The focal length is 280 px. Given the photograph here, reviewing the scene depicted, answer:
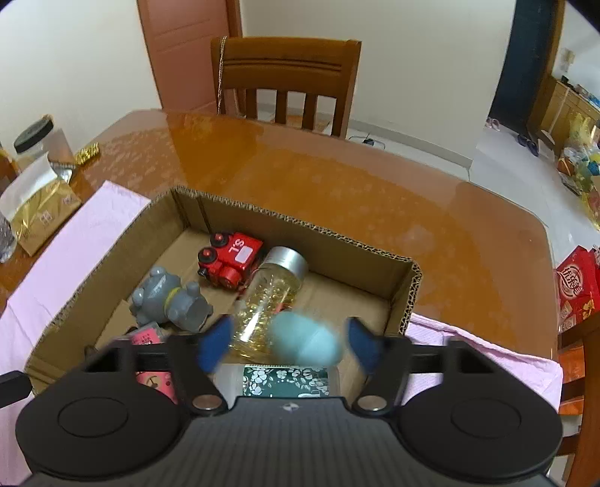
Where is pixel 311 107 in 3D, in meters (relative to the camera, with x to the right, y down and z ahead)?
(0.055, -0.379, 0.633)

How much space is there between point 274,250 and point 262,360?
9.3 cm

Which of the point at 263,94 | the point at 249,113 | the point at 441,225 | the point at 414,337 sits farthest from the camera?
the point at 263,94

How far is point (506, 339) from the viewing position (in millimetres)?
224

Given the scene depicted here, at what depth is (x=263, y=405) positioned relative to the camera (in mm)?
56

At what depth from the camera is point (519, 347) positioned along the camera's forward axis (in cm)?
21.6

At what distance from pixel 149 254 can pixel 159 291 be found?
0.238 feet

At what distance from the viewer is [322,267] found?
25.4 centimetres

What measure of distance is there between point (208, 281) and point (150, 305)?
0.07 meters

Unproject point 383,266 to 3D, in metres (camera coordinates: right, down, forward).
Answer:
(0.076, 0.008, 0.218)

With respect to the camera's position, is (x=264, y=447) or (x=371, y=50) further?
(x=371, y=50)

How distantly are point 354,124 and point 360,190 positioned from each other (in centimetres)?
179.2

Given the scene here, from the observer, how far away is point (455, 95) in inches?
51.90

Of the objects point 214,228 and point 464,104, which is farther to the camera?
point 464,104

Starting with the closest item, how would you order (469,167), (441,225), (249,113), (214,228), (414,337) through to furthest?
1. (414,337)
2. (214,228)
3. (441,225)
4. (249,113)
5. (469,167)

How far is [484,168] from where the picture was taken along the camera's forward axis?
1634 mm

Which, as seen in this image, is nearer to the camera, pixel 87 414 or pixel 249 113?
pixel 87 414

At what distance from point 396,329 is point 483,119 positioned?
74.83 inches

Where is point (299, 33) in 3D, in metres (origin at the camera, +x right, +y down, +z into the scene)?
(0.062, -1.515, 1.442)

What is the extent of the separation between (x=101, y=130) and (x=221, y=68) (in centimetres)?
85.3

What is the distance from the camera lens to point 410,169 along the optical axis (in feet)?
1.26

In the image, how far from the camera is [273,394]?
0.16 meters

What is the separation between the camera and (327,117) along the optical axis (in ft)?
6.18
